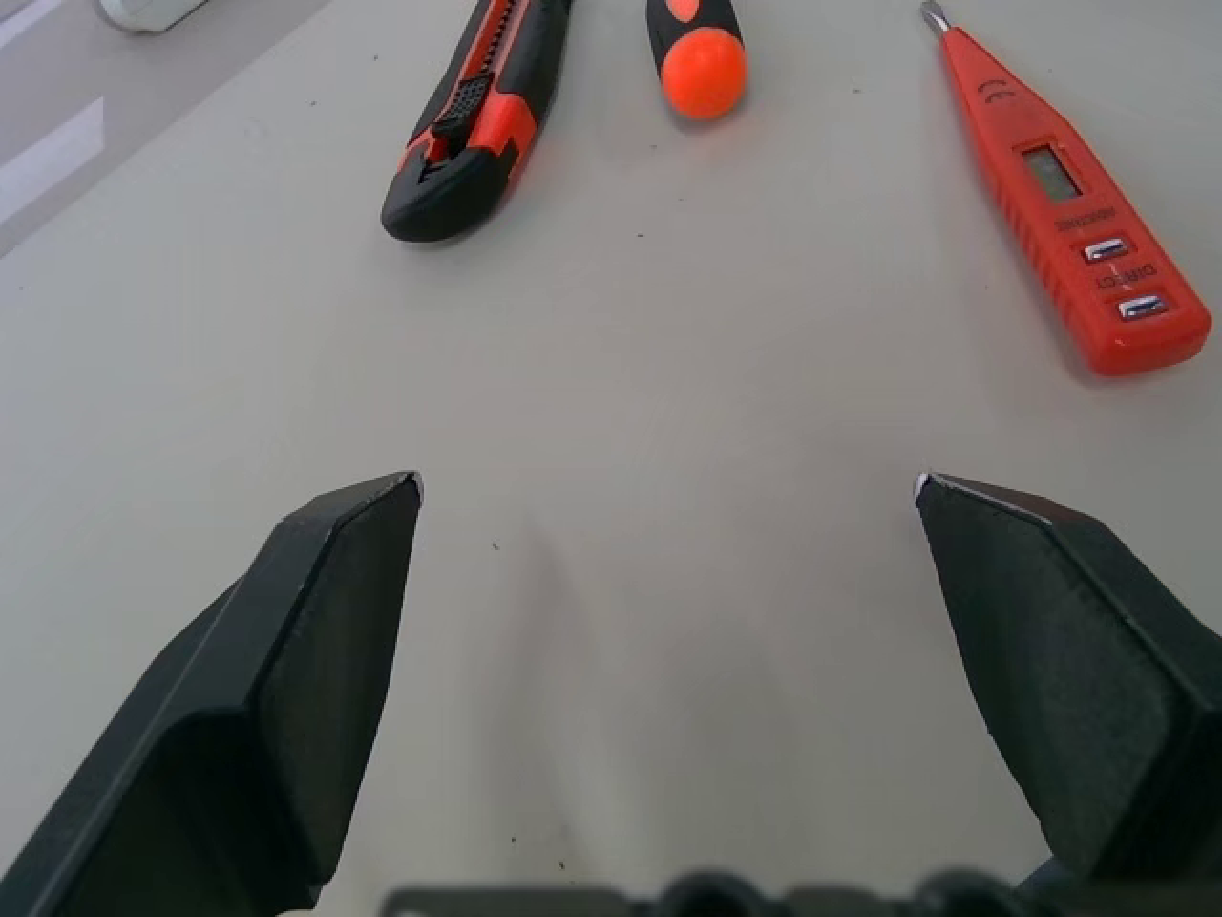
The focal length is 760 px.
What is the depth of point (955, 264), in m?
0.146
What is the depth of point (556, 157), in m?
0.210
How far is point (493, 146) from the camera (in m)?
0.203
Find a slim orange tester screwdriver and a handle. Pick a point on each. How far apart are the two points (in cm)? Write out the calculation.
Slim orange tester screwdriver: pixel (1135, 316), depth ≈ 12.2 cm
Handle: pixel (694, 33), depth ≈ 18.2 cm
Gap across the image ≈ 10.4 cm
Depth gap = 18.2 − 12.2 = 6.0 cm
Straight-line distance = √(gap across the image² + depth gap²) = √(10.4² + 6.0²) = 12.0 cm
